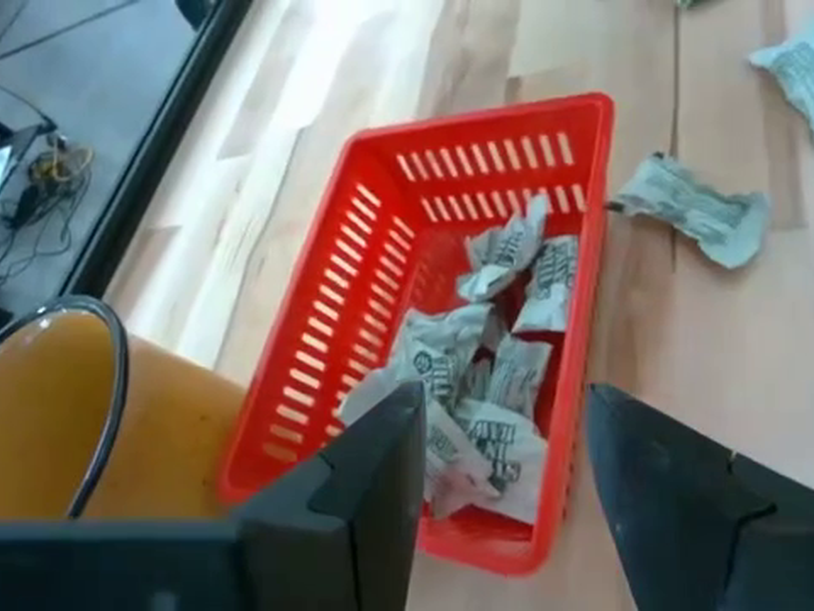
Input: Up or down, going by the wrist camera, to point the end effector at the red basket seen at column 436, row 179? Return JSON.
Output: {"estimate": "up"}
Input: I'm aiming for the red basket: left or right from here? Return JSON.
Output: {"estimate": "left"}
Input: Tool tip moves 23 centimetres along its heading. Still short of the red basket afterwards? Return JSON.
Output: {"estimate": false}
